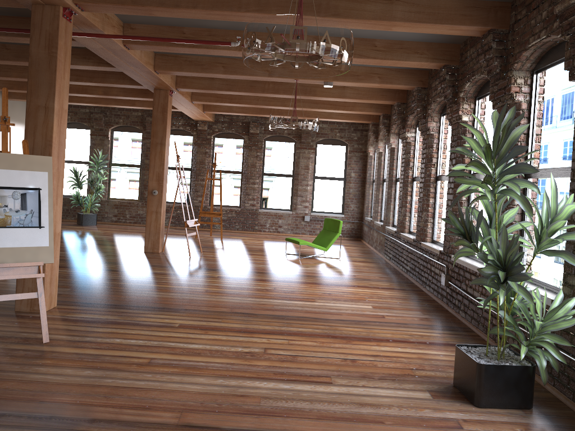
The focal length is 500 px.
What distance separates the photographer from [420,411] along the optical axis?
3.31m

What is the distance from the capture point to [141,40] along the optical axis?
21.0ft

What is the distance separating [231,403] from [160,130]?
6.92m

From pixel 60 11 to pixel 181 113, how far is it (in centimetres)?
924

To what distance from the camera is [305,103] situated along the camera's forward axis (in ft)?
35.4

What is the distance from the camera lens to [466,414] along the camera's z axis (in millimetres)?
3308

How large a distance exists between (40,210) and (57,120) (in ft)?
3.78

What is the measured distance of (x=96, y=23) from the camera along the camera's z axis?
5.55 m

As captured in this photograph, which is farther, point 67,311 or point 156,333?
point 67,311

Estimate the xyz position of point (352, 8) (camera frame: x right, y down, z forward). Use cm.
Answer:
(64, -182, 492)

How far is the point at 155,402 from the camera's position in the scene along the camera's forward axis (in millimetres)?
3187

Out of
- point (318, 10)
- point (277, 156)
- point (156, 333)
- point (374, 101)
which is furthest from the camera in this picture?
point (277, 156)

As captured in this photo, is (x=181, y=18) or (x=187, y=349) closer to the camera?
(x=187, y=349)

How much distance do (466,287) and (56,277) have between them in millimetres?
4523

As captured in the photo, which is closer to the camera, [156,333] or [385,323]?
[156,333]

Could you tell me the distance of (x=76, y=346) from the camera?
412 centimetres

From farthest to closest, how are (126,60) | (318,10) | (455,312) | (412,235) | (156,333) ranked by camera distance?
(412,235)
(126,60)
(455,312)
(318,10)
(156,333)

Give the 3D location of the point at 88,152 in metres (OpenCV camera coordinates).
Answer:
(-5.76, -1.15, 14.40)

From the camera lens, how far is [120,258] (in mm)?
8479

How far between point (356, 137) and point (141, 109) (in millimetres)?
6167

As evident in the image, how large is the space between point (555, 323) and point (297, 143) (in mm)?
11074

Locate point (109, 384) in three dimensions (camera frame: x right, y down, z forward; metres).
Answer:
(-1.22, 1.32, 3.42)

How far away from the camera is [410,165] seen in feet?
30.2
